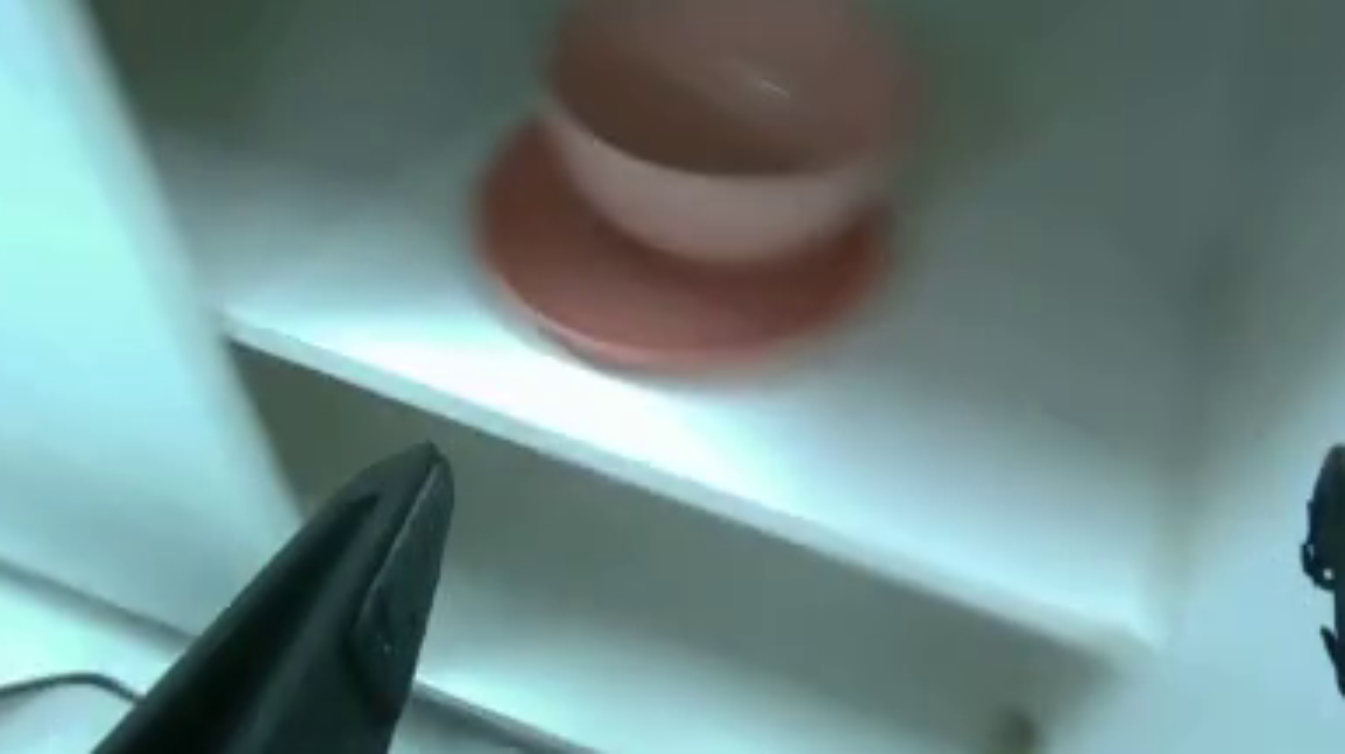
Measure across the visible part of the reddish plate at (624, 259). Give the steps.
True size ≈ 15.2 cm
Endpoints: (479, 226), (847, 311)
Apparent size = √((847 − 479)² + (311 − 226)²) = 378 px
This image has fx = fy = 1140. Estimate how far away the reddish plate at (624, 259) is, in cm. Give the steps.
Distance = focal length × true size ÷ apparent size = 1140 × 15.2 ÷ 378 = 45.8 cm
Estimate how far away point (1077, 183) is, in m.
0.520
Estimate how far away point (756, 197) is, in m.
0.408
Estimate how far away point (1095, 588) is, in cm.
41.8
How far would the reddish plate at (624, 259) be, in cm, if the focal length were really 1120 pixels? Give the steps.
Distance = focal length × true size ÷ apparent size = 1120 × 15.2 ÷ 378 = 45.0 cm
